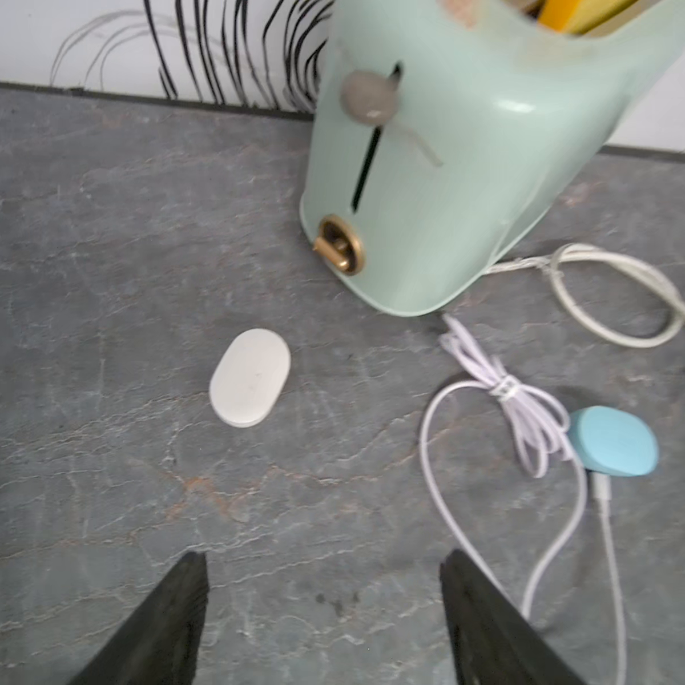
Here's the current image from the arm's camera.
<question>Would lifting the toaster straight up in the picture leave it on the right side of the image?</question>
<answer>yes</answer>
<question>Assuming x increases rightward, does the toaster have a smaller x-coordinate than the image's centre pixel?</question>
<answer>no</answer>
